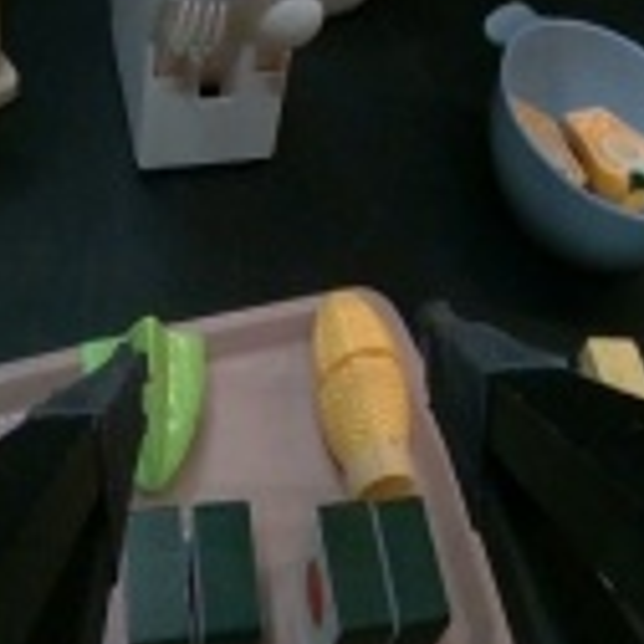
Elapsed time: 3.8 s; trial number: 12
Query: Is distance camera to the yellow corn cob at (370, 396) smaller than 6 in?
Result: no
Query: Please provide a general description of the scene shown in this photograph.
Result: The photograph shows toy food and kitchen items viewed from between the dark jaws of a gripper. A pink tray holds a yellow toy corn cob and a bright green toy vegetable. Behind it are a pale holder containing utensils and a blue bowl with toy food inside.
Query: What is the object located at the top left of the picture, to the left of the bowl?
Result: It is a pale block-shaped holder containing utensils, including a fork.
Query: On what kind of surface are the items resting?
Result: The items are resting on a dark, nearly black surface.
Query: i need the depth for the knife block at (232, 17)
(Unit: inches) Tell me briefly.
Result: Roughly 13.7 in.
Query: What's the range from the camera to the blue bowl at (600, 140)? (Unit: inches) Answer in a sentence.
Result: I'd estimate 17.3 in.
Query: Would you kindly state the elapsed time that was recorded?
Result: 3.8 s
